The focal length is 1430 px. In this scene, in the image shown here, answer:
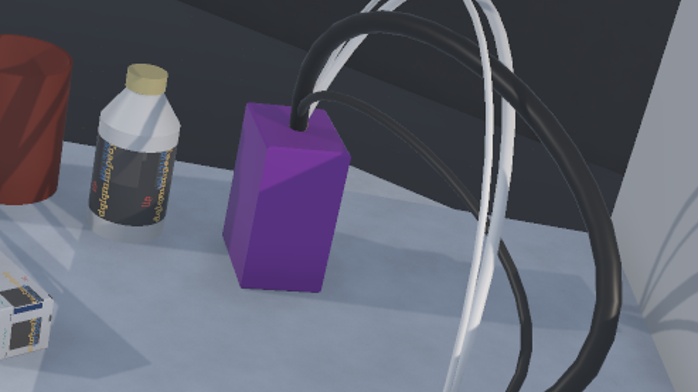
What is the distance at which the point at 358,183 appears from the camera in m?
2.36

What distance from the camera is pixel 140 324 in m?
1.00

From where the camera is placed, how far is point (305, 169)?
40.81 inches

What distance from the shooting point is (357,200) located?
4.126 feet

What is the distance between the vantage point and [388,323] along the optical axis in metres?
1.07

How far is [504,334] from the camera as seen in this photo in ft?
3.58

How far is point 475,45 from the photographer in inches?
31.65

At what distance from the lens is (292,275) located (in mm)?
1075

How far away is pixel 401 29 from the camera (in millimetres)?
850
